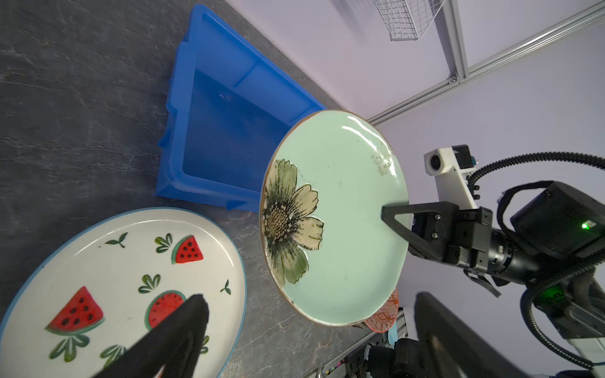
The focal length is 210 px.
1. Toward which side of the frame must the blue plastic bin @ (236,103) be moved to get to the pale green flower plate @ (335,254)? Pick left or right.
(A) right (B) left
(A)
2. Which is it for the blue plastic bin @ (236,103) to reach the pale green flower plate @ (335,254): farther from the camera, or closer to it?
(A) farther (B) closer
(B)
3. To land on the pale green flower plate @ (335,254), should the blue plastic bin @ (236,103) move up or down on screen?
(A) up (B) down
(B)
